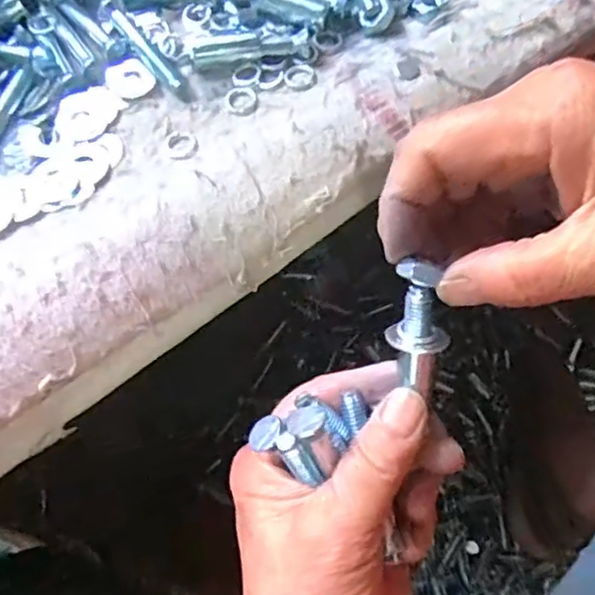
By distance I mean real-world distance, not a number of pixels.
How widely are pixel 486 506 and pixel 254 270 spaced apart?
462 millimetres

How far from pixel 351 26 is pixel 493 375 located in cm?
48.4

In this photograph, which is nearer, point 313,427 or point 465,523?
point 313,427

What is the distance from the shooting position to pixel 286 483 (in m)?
0.225

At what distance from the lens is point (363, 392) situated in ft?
0.777

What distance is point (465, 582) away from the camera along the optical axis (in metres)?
0.610

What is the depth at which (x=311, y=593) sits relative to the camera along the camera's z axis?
203 millimetres

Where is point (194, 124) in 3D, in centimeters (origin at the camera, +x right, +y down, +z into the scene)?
(-4.6, -7.8, 28.8)

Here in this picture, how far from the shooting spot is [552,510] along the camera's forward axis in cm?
59.2

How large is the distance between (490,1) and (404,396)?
0.202m

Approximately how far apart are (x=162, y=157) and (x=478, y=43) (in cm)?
15.4

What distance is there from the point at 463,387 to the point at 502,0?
1.506 feet

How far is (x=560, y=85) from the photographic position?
6.73 inches

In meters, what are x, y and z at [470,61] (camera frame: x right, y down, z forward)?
(0.079, -0.108, 0.291)

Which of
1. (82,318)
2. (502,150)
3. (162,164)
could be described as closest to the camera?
(502,150)

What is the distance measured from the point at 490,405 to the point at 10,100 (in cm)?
55.3

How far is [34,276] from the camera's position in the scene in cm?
25.3

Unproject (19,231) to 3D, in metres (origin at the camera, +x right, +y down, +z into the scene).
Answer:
(-0.116, -0.027, 0.267)

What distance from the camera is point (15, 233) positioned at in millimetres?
267

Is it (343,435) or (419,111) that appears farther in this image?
(419,111)

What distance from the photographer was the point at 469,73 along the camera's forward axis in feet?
0.948

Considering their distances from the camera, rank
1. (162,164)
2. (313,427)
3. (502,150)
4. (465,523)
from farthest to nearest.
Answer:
(465,523), (162,164), (313,427), (502,150)

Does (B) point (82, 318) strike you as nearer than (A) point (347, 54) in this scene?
Yes
